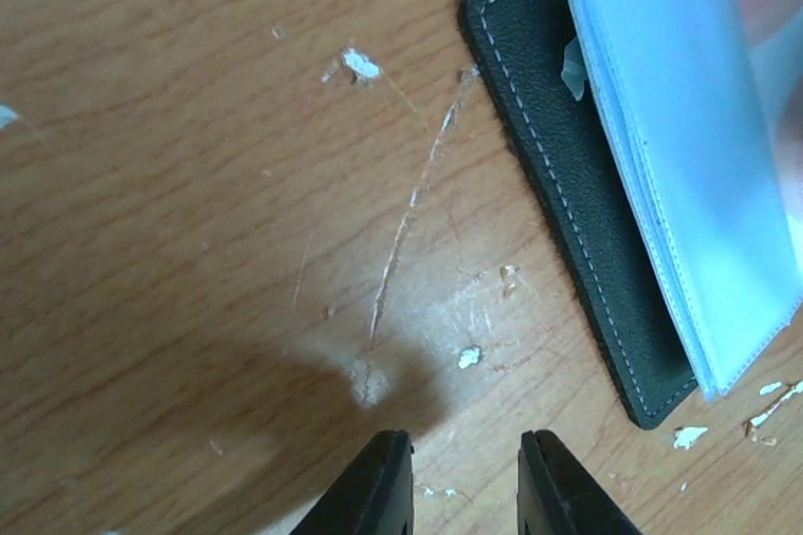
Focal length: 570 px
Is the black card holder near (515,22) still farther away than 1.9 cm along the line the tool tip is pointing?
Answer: yes
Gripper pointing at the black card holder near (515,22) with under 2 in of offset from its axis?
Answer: no
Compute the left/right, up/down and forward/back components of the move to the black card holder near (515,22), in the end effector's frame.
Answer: right: 0.9 cm, up: 6.8 cm, forward: 3.2 cm
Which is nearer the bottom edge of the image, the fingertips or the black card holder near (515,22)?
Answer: the fingertips
